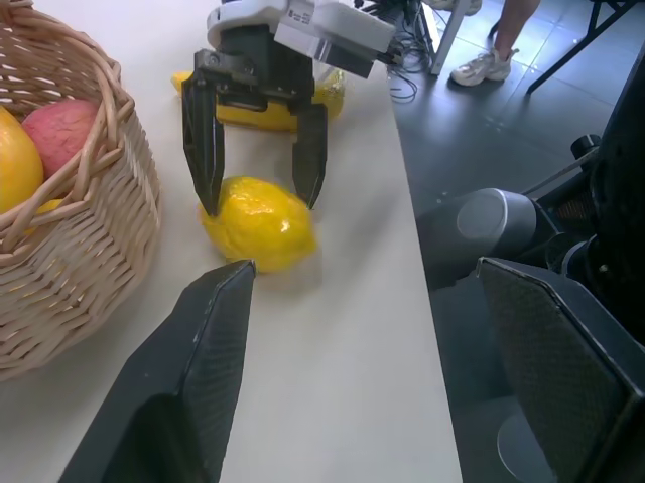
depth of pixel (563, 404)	6.8 centimeters
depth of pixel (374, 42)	19.0 centimeters
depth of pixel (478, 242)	40.8 centimeters
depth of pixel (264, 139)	31.8 centimeters
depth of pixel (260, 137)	31.9 centimeters
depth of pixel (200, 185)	22.8 centimeters
